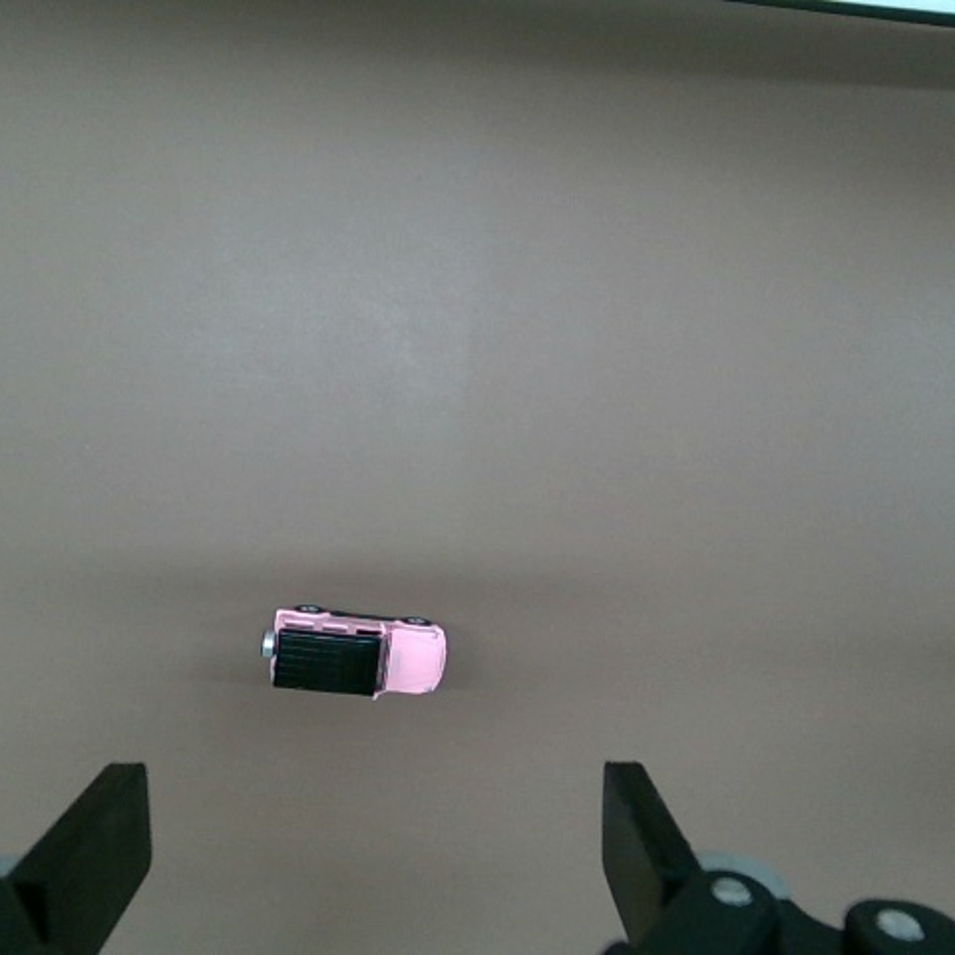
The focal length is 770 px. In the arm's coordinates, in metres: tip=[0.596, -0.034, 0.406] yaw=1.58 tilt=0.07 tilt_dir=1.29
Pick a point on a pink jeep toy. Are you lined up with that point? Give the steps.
Pink jeep toy: at (329, 651)
Where the gripper would land: (373, 509)
Error right in the picture: about -0.033 m
Error up in the picture: about -0.091 m
Picture right, in the arm's axes = (cos(yaw), sin(yaw)) = (cos(1.58), sin(1.58)) = (-0.009, 1.000)
Picture up, in the arm's axes = (-sin(yaw), cos(yaw)) = (-1.000, -0.009)
Move = error right * picture right + error up * picture up = -0.033 * (-0.009, 1.000) + (-0.091) * (-1.000, -0.009) = (0.091, -0.032) m
New position = tip + move = (0.596, -0.034) + (0.091, -0.032) = (0.687, -0.066) m
Distance to move = sqrt(0.091^2 + (-0.032)^2) = 0.096 m
Lined up (within 0.02 m)? 0.096 >= 0.02, so no
